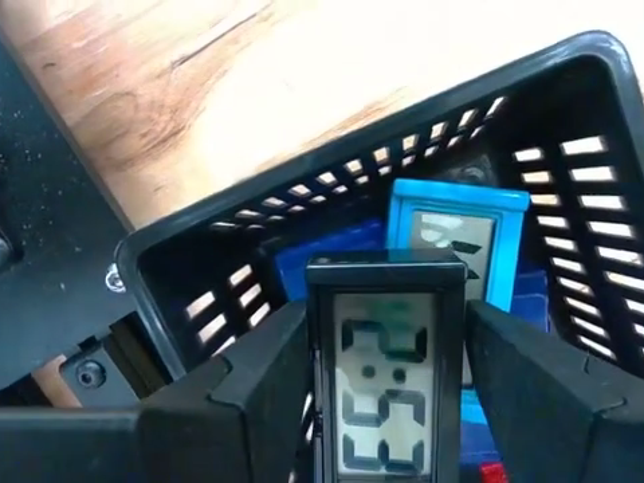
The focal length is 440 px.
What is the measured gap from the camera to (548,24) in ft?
0.42

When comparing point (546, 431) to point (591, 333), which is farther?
point (591, 333)

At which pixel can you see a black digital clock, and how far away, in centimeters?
(385, 362), 9.4 centimeters

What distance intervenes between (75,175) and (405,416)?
0.11 m

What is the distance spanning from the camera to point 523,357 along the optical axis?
0.07 meters

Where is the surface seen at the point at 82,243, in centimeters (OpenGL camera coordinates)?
(-7.1, -0.1, -13.2)

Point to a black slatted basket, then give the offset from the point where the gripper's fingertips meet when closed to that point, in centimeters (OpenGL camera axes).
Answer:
[584, 175], offset (4.6, 3.6, 1.0)

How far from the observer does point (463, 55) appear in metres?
0.13

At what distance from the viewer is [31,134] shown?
5.03 inches

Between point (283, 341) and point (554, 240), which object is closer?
point (283, 341)

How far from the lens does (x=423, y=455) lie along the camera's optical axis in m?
0.10

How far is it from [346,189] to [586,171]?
0.208 feet

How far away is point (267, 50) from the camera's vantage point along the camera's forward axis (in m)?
0.14

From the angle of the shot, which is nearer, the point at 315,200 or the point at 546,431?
the point at 546,431

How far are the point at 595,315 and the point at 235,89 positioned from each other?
0.426 feet

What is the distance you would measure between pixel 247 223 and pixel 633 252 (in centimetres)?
9.4

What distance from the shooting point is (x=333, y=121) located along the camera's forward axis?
14.2 cm

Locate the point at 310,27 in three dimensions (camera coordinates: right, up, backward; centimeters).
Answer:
(-0.3, 6.7, -13.7)

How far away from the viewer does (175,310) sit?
0.345ft

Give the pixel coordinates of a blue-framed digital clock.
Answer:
(458, 242)
